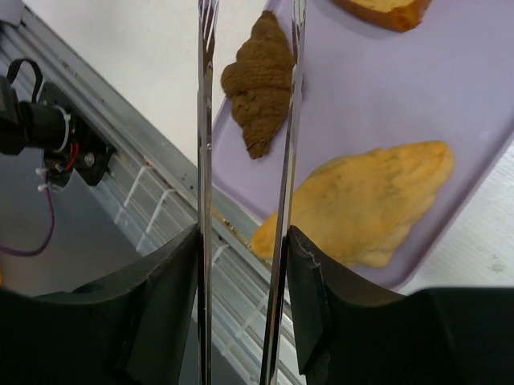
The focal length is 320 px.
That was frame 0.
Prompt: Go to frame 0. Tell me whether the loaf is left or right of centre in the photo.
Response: right

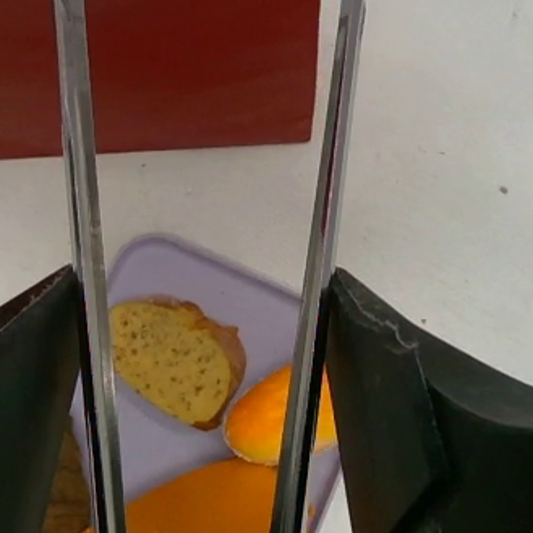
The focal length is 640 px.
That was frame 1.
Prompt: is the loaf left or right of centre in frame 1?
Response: left

